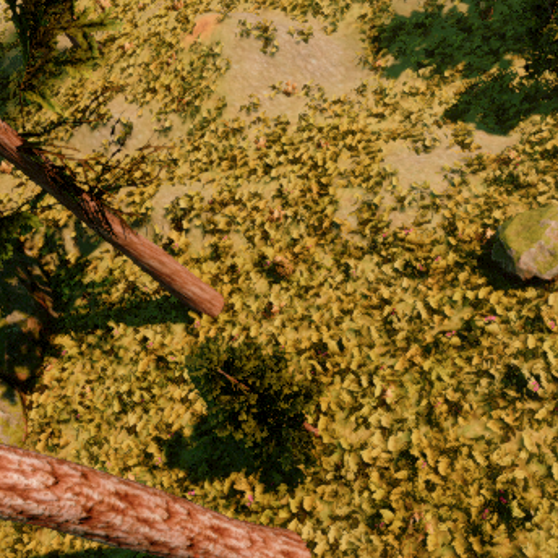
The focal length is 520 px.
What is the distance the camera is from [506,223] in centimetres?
1070

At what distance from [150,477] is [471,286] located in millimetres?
7863

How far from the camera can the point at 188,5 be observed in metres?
20.1

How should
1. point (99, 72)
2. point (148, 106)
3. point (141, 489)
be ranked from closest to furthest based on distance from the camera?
point (141, 489) < point (148, 106) < point (99, 72)

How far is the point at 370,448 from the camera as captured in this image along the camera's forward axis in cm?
924

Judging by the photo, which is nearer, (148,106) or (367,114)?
(367,114)

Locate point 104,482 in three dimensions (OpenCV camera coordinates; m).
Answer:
(-1.91, 2.24, 5.50)

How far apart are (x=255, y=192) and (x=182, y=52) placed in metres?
6.71

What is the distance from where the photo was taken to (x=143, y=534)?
5931 millimetres

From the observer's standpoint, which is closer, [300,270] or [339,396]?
[339,396]

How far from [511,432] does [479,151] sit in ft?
26.9

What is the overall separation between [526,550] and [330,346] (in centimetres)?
505

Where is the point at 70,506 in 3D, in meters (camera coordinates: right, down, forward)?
(-2.12, 2.33, 5.11)

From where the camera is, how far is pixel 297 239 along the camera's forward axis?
13.2m

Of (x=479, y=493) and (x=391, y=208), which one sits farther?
(x=391, y=208)

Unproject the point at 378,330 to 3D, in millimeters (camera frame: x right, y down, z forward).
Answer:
(2136, 1134, 11017)

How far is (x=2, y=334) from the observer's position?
12556 mm

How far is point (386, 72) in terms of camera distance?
1675 cm

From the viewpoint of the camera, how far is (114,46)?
788 inches

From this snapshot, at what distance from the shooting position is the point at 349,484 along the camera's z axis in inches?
353

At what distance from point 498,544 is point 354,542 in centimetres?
224

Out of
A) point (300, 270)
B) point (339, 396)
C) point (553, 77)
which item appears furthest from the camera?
point (553, 77)

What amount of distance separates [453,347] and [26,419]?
9.88m
